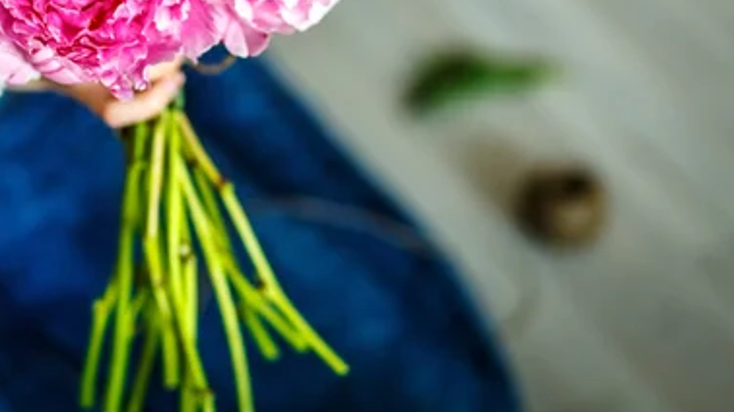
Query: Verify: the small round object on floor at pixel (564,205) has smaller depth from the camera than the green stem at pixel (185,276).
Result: no
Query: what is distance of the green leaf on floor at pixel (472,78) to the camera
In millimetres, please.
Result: 1430
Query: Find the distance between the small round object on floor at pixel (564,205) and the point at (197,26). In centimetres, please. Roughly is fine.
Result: 68
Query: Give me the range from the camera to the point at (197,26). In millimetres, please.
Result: 748
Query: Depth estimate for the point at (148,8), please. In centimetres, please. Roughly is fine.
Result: 73
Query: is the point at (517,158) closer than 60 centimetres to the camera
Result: no
